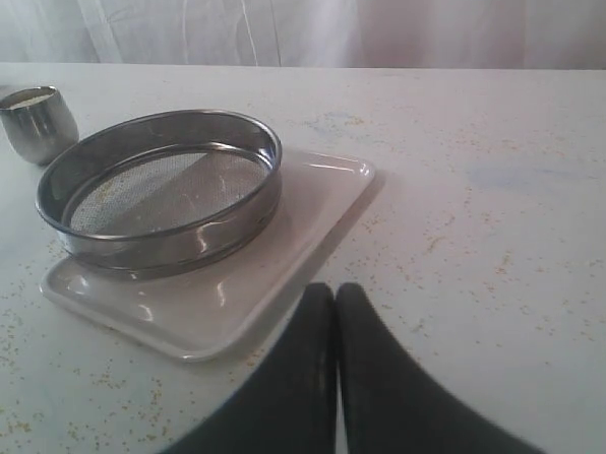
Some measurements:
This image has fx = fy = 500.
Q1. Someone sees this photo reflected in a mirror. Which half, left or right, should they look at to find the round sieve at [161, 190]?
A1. right

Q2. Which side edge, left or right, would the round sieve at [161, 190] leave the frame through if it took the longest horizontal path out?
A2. right

